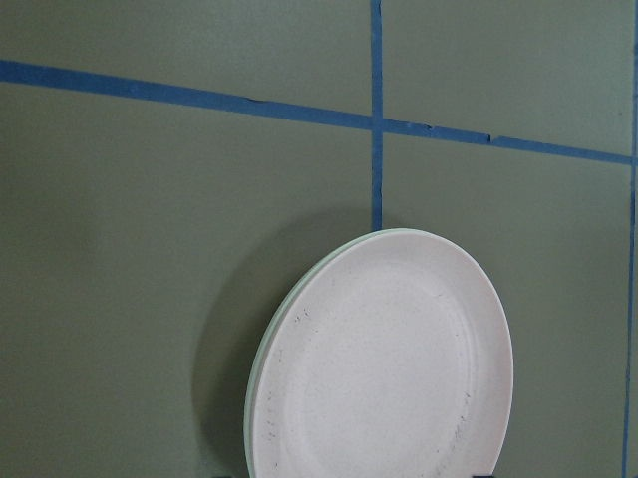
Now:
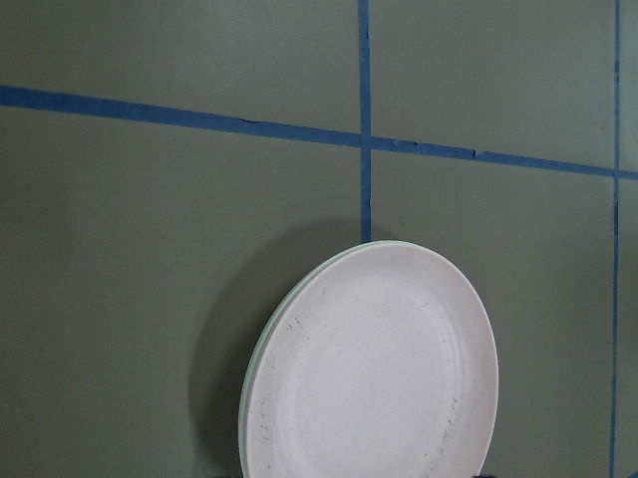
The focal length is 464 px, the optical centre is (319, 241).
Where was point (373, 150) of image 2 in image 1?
[384, 134]
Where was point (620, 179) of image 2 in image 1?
[637, 167]
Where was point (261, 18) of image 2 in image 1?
out of view
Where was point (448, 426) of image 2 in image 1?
[460, 422]
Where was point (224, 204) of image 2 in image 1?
[229, 189]
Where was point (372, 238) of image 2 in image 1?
[383, 226]
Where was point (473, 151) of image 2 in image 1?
[488, 136]
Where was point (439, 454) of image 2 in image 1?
[451, 450]
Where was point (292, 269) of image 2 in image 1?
[300, 258]
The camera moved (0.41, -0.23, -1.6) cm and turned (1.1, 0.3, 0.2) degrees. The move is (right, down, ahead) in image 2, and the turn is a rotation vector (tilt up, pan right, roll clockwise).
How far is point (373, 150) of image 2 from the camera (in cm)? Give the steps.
In image 1: (384, 134)
Lens distortion: small
With the camera's turn undone = (384, 134) rotated by (-1.1, -0.3, -0.2) degrees = (381, 143)
Shift in x = 381 − 373 = 8 px, too small to triangulate
Estimated depth ≈ 35.4 cm
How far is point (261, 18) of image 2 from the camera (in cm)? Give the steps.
In image 1: out of view, so can't triangulate
Estimated depth ≈ 30.3 cm
